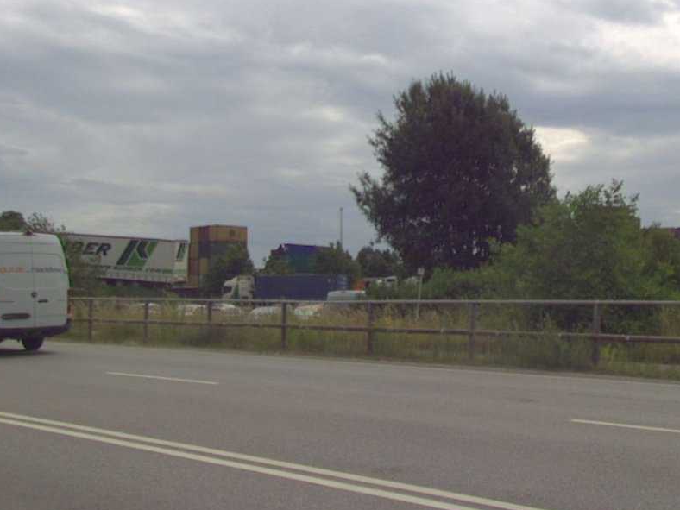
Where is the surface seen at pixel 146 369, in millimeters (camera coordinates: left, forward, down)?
(3520, 16055, 2055)

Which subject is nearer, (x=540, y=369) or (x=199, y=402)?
(x=199, y=402)

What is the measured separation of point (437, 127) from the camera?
142 ft

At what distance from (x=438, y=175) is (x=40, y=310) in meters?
28.1

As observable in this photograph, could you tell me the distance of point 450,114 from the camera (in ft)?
144

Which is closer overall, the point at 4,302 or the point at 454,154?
the point at 4,302

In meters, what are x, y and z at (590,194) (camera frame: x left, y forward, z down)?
(-5.93, 19.97, -1.40)

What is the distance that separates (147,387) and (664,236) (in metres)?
30.2

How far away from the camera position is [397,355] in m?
17.1

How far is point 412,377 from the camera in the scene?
45.4 ft

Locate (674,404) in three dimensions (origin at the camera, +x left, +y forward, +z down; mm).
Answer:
(-4117, 10259, 1784)

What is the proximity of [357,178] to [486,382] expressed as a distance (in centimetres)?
3436

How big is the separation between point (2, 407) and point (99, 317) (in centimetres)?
786

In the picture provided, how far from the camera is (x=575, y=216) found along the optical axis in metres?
20.5

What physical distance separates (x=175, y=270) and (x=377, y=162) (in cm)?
2530

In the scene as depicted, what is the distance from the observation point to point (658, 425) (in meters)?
8.66

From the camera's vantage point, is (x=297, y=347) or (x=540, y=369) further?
(x=297, y=347)

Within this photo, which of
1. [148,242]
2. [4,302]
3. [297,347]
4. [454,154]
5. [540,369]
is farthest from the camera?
[148,242]

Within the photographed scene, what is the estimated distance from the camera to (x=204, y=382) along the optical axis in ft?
45.2

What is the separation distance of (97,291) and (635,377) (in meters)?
11.5

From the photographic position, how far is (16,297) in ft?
59.3

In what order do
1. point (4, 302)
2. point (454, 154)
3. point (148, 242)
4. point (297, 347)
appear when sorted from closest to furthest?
point (4, 302) → point (297, 347) → point (454, 154) → point (148, 242)

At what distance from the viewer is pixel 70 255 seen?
61.1ft
